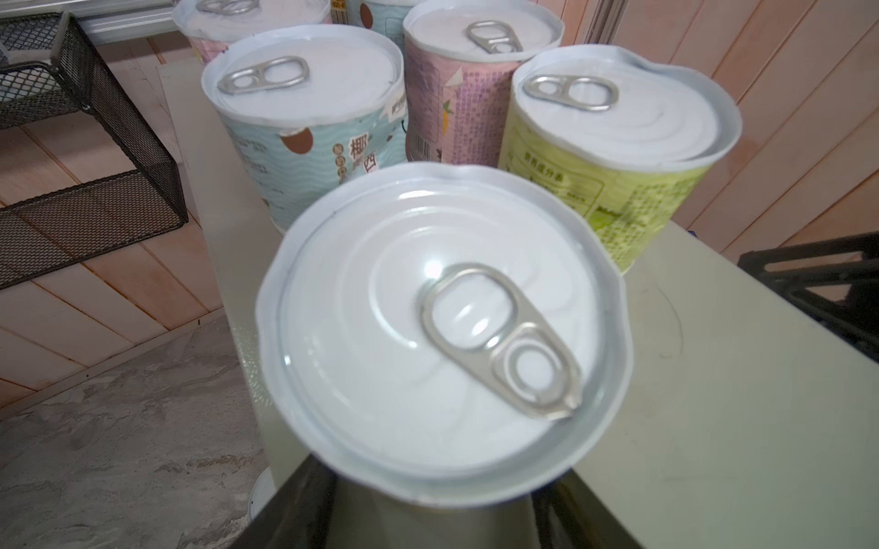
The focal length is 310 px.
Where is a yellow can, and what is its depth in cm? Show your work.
Location: (621, 126)
Edge pixels: (530, 60), (688, 193)
Size in the image = √((688 − 530)² + (193 − 60)²) = 207 px
Physical size ≈ 7.5 cm
Distance = focal length × physical size / size in the image = 310 × 7.5 / 207 = 11.2 cm
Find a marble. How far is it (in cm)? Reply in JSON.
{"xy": [132, 462], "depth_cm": 41.0}
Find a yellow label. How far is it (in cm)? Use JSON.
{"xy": [627, 202], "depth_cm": 10.1}
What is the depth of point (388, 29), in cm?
17.2
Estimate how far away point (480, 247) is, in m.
0.075
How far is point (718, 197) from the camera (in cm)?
57.0
